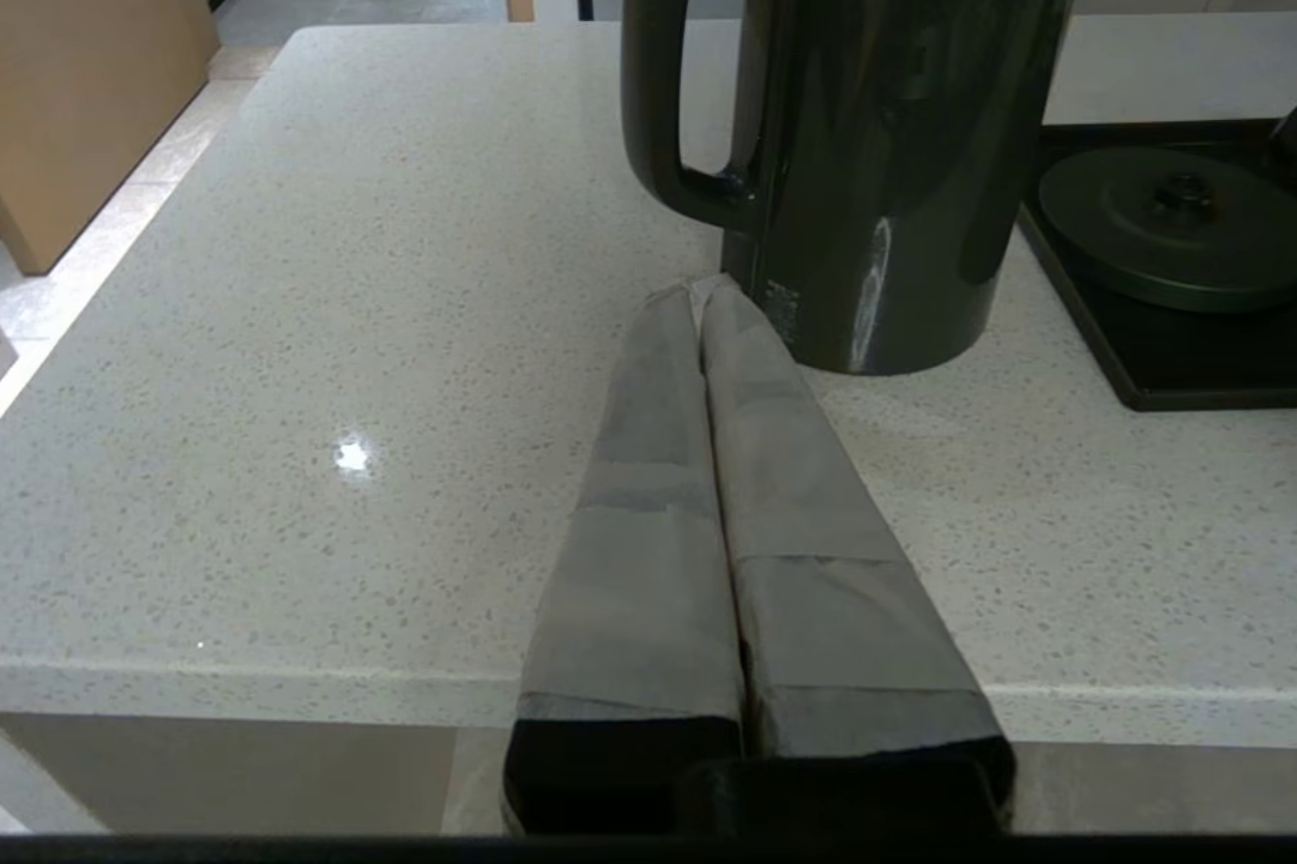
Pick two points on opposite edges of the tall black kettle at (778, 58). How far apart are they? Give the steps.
Physical size ≈ 17.6 cm
Edge pixels: (624, 17), (1039, 128)
Apparent size = √((1039 - 624)² + (128 - 17)²) = 430 px
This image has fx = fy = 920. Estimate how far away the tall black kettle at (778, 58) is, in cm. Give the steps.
Distance from the camera = focal length · physical size / apparent size = 920 · 17.6 / 430 = 37.7 cm
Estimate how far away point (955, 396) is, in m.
0.441
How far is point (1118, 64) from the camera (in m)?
0.705
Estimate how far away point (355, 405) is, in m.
0.458
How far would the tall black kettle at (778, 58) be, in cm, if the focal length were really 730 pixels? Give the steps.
Distance from the camera = focal length · physical size / apparent size = 730 · 17.6 / 430 = 29.9 cm
